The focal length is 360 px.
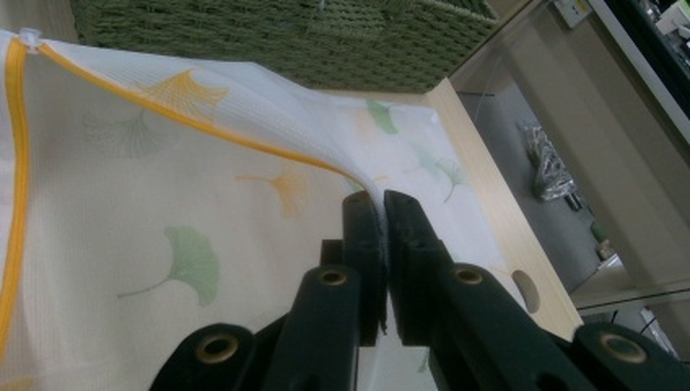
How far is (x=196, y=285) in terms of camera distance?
22.4cm

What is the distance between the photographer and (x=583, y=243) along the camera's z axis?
225.6 centimetres

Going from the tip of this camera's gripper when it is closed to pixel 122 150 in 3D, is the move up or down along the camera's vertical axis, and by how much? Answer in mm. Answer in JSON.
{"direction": "up", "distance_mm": 37}

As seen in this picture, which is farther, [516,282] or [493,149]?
[493,149]

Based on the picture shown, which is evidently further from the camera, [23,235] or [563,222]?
[563,222]

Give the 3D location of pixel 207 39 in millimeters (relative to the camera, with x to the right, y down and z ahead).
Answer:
(-101, -115, 261)

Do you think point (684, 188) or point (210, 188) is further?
point (684, 188)

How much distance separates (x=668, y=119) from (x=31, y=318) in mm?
1718

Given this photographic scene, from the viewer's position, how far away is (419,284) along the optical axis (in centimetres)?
7.6

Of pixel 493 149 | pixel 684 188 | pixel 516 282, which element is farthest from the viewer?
pixel 493 149

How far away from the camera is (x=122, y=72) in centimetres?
10.2

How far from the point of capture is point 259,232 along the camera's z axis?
0.26 meters

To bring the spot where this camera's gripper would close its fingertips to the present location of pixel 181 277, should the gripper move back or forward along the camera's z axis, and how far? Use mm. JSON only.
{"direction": "forward", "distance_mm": 110}

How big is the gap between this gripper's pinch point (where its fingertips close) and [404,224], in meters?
0.03

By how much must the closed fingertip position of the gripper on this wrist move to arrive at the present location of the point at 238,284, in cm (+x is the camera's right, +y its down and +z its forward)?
(-8.0, 5.4, 12.6)

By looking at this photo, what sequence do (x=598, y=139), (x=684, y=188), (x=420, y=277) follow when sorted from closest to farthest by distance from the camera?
1. (x=420, y=277)
2. (x=684, y=188)
3. (x=598, y=139)

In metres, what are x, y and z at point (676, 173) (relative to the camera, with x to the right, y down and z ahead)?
(1.171, -0.077, 1.240)

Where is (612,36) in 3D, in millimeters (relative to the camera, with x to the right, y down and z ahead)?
(1013, -599, 1325)

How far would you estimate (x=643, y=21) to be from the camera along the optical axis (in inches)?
49.78

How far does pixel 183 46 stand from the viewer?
25.8 cm

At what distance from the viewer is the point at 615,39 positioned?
1311 millimetres

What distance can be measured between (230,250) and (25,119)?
0.473 feet

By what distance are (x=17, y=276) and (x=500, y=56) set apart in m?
1.91

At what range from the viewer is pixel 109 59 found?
0.339 feet

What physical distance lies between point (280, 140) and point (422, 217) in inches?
2.07

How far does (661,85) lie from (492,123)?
3.584 ft

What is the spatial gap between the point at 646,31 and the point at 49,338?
5.805ft
